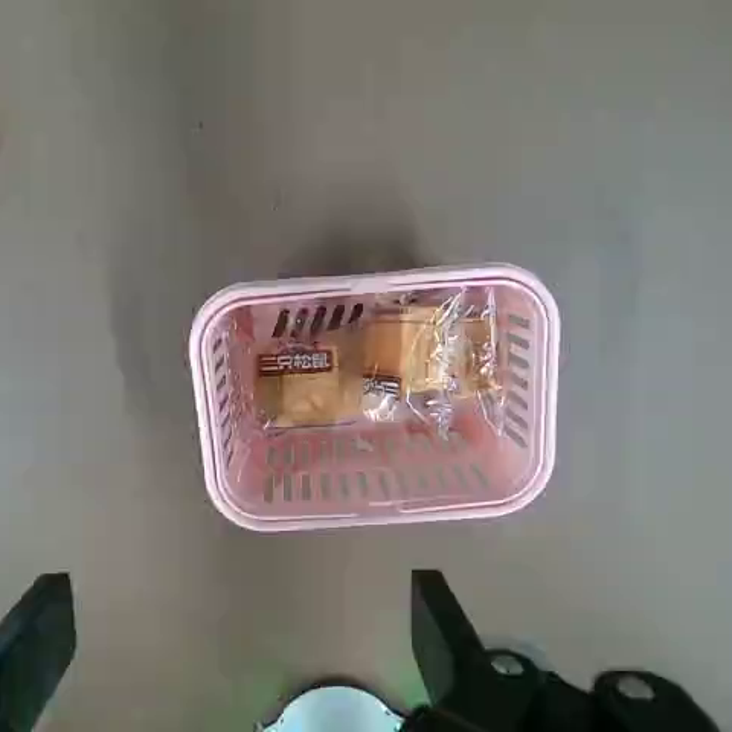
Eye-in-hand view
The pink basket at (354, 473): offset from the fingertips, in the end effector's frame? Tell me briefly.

It's 7.6 centimetres right, 8.5 centimetres down and 37.8 centimetres forward.

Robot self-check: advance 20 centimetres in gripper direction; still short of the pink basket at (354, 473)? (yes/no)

yes

